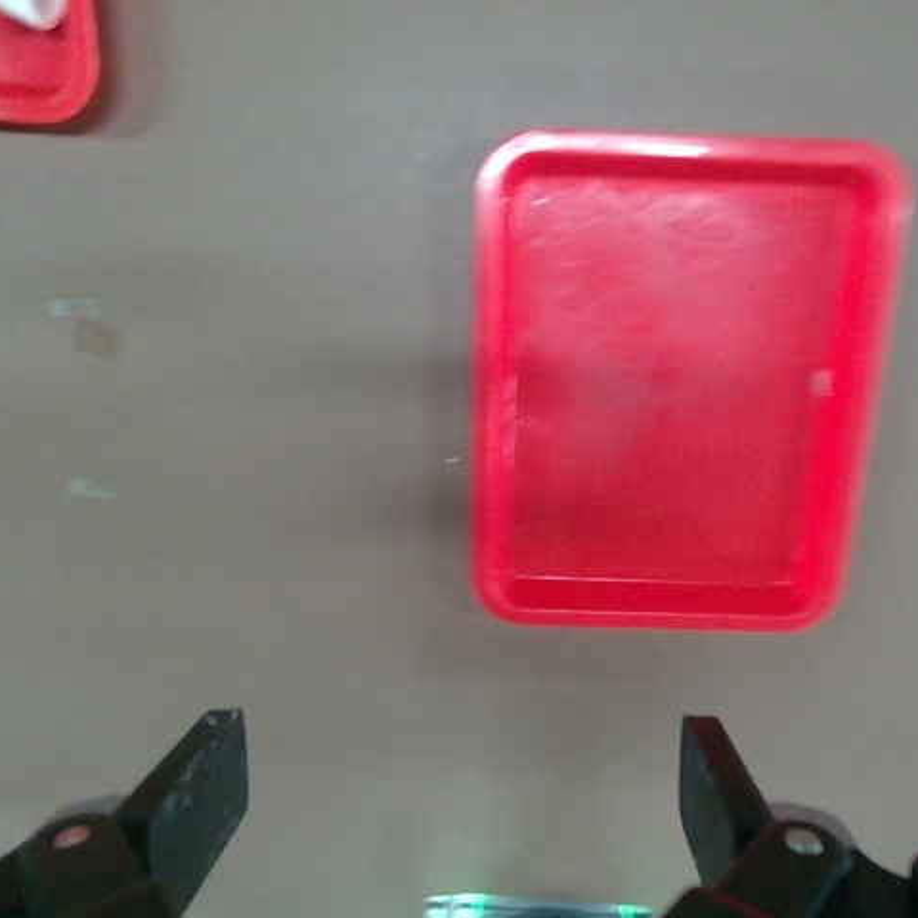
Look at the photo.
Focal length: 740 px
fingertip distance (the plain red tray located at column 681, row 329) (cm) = 39
